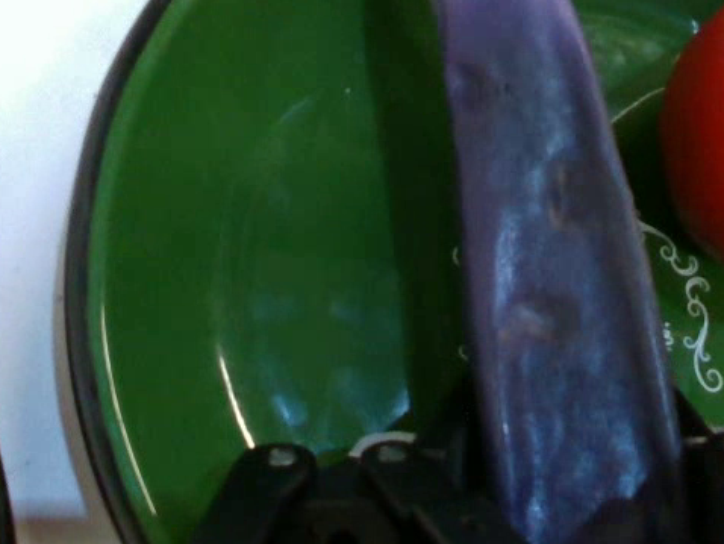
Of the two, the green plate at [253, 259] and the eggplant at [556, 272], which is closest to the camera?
The eggplant

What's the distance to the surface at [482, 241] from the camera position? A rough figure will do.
About 165 mm

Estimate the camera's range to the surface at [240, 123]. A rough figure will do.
About 205 mm

